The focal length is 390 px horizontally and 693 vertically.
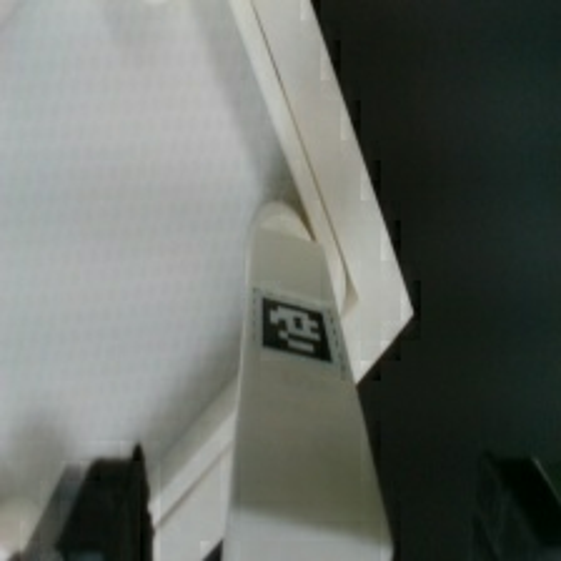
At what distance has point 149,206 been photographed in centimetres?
20.0

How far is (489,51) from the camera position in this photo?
0.21 metres

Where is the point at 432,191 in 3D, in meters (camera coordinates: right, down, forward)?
(0.080, -0.026, 0.215)

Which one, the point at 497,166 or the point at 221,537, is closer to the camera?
the point at 221,537

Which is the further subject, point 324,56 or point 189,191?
point 189,191

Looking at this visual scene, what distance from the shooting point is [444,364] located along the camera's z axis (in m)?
0.23

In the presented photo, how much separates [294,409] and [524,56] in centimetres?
19.2

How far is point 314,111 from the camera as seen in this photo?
0.577ft

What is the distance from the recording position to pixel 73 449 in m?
0.21

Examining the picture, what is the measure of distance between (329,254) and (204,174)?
0.07 metres

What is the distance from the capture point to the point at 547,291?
0.23 m

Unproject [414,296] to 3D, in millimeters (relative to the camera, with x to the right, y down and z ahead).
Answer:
(73, 7, 223)

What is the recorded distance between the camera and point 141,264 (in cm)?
20.3

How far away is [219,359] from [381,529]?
0.15 metres

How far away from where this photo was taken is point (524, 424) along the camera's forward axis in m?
0.24

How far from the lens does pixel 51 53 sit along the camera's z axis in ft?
0.61

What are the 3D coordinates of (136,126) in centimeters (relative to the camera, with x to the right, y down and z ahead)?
(-7.2, -4.1, 19.4)

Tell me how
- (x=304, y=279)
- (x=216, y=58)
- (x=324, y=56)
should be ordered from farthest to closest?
(x=216, y=58), (x=324, y=56), (x=304, y=279)

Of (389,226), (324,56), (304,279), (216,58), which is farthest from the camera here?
(389,226)

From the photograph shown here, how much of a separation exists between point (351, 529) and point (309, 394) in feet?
0.09

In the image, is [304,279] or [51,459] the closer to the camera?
[304,279]

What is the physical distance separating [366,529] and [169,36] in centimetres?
16.3
